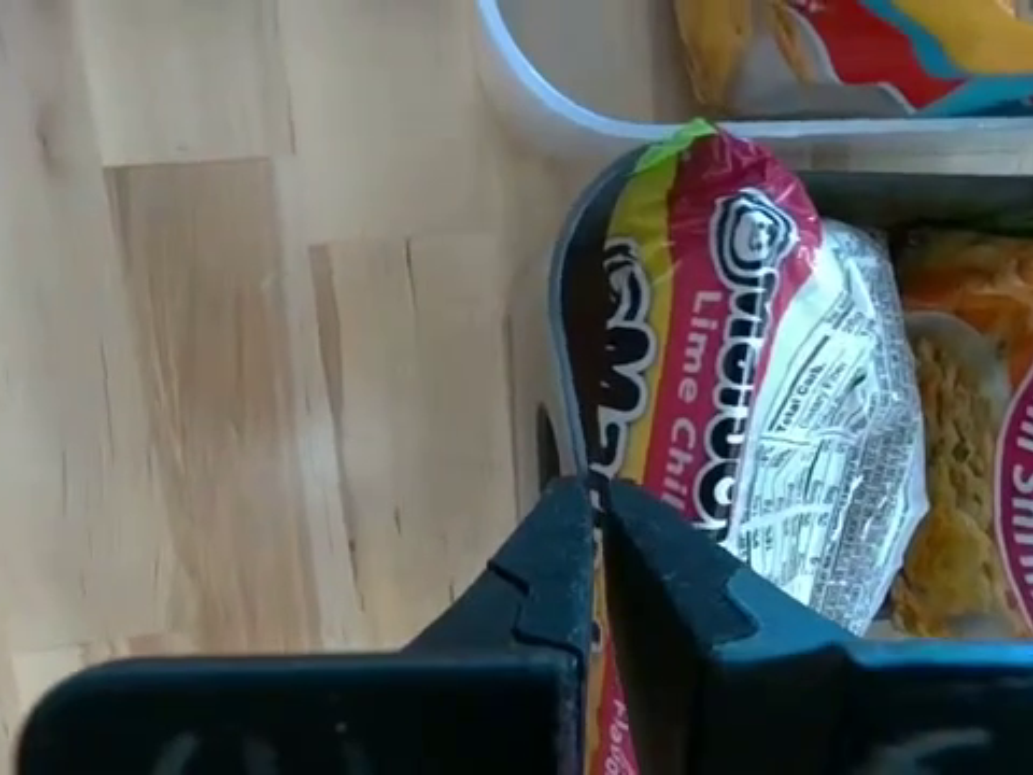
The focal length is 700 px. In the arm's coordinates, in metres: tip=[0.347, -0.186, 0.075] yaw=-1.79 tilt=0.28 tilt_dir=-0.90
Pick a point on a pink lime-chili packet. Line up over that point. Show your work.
Pink lime-chili packet: pixel (782, 431)
Spot straight below the gripper: (523, 417)
Offset right in the picture ≈ 0.027 m
Offset up in the picture ≈ 0.011 m
Picture right, in the arm's axes = (cos(yaw), sin(yaw)) = (cos(-1.79), sin(-1.79)) = (-0.217, -0.976)
Picture up, in the arm's axes = (-sin(yaw), cos(yaw)) = (0.976, -0.217)
Move = offset right × picture right + offset up × picture up = 0.027 × (-0.217, -0.976) + 0.011 × (0.976, -0.217) = (0.005, -0.029) m
Goal = tip + move = (0.347, -0.186) + (0.005, -0.029) = (0.352, -0.215) m
Length of the move = √(0.005² + (-0.029)²) = 0.029 m
Lined up to begin with (within 0.02 m)? 0.029 ≥ 0.02, so no
